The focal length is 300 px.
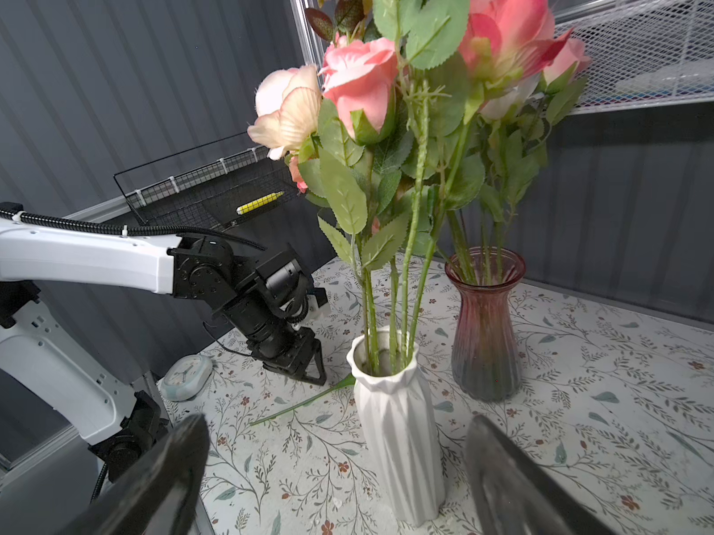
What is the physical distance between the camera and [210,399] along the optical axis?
0.613 meters

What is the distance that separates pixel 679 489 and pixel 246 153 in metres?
0.915

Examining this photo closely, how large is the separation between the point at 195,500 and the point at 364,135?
198mm

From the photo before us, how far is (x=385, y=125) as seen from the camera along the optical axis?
20.7 cm

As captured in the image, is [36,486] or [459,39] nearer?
[459,39]

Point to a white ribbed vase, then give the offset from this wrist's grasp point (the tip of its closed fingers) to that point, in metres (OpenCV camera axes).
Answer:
[397, 431], offset (0.046, 0.099, 0.201)

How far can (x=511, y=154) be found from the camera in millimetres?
379

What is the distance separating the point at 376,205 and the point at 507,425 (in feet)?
1.294

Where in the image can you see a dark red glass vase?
[484,324]

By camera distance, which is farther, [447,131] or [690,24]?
[690,24]

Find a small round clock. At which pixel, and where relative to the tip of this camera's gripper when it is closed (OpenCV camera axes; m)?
(185,375), offset (-0.372, 0.175, 0.548)

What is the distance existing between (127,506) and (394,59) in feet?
0.738

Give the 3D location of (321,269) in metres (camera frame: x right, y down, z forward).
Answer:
(-0.121, 0.006, 0.963)

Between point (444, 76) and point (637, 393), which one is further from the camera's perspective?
point (637, 393)

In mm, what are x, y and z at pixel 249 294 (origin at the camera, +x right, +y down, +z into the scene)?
(-144, 33, 390)

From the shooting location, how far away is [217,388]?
0.630 m

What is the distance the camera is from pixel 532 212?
663mm

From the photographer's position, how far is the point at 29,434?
0.592 m

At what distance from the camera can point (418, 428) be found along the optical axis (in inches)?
12.02

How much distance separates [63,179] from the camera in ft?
1.780
